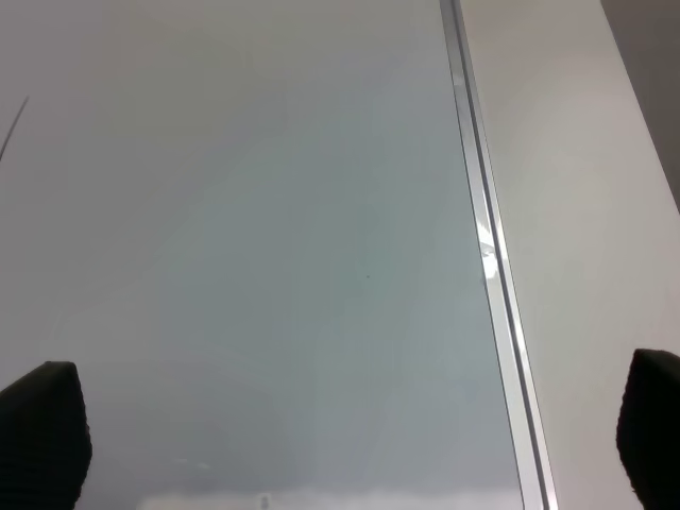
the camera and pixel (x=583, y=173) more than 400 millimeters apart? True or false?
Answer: True.
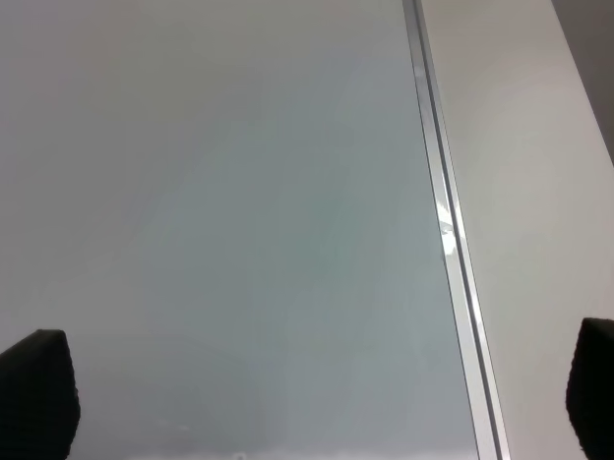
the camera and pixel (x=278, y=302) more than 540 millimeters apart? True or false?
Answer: False.
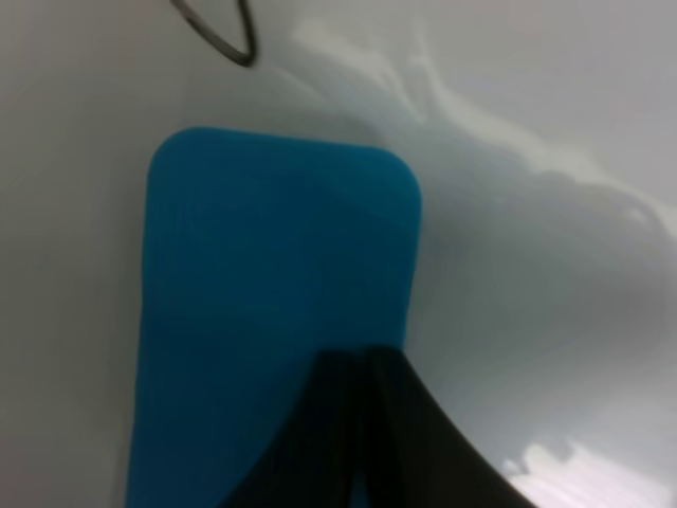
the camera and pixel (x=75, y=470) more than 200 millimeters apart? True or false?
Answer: False.
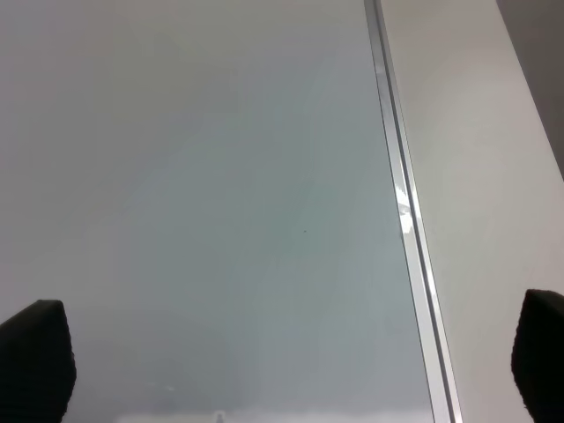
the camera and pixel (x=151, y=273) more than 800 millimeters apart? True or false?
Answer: False.
